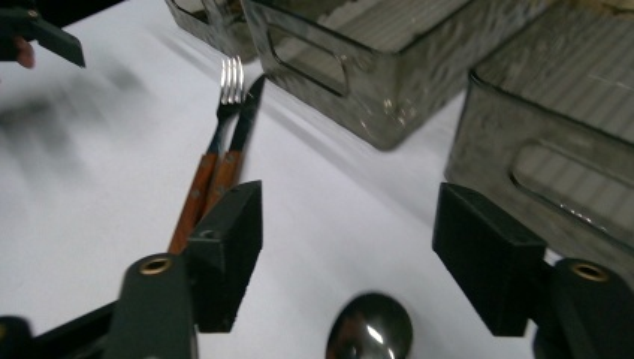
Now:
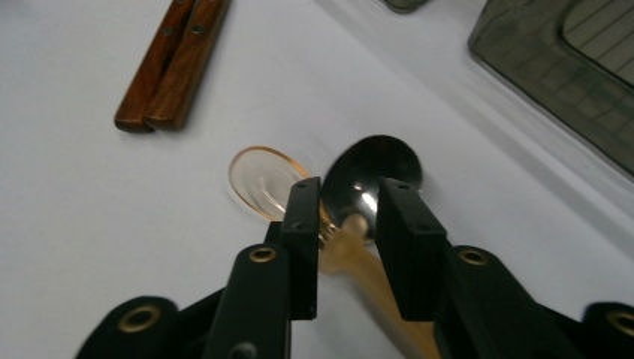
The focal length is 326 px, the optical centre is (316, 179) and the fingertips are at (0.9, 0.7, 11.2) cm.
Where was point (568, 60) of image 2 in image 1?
[518, 197]
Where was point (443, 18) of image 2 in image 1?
[421, 151]
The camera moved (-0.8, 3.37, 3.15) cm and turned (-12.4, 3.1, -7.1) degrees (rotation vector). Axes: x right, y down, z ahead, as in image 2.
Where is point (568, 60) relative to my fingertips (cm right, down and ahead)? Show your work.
Same point in image 1: (518, 197)
Lens distortion: small
With the camera's turn undone = (518, 197) rotated by (12.4, -3.1, 7.1) degrees = (496, 150)
Disparity in y = 150 - 60 = 90 px
Pixels from centre = 150 - 179 = -29 px
Depth = (focal length * move down - pixels from centre * move ahead) / disparity = (326 * 3.37 - (-29) * 3.15) / 90 = (1098.62 - (-91.35)) / 90 = 1189.97 / 90 = 13.2 cm
Right of the camera = (x - centre x) * depth / focal length = (568 - 316) * 13.2 / 326 = 10.2 cm
Down from the camera = (y - centre y) * depth / focal length = (60 - 179) * 13.2 / 326 = -4.8 cm
Offset = (right, down, depth) - fingertips = (10.2, -4.8, 13.2) - (0.9, 0.7, 11.2) = (9.3, -5.5, 2.0) cm
Would the fingertips close on that exact spot? no
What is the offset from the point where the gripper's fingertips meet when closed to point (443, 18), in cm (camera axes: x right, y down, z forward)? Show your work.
Same point in image 1: (421, 151)
Lens distortion: small
With the camera's turn undone = (421, 151) rotated by (12.4, -3.1, 7.1) degrees = (413, 91)
Disparity in y = 91 - 18 = 73 px
Pixels from centre = 91 - 179 = -88 px
Depth = (focal length * move down - pixels from centre * move ahead) / disparity = (326 * 3.37 - (-88) * 3.15) / 73 = (1098.62 - (-277.2)) / 73 = 1375.82 / 73 = 18.8 cm
Right of the camera = (x - centre x) * depth / focal length = (443 - 316) * 18.8 / 326 = 7.3 cm
Down from the camera = (y - centre y) * depth / focal length = (18 - 179) * 18.8 / 326 = -9.3 cm
Offset = (right, down, depth) - fingertips = (7.3, -9.3, 18.8) - (0.9, 0.7, 11.2) = (6.4, -10.0, 7.6) cm
Would the fingertips close on that exact spot? no
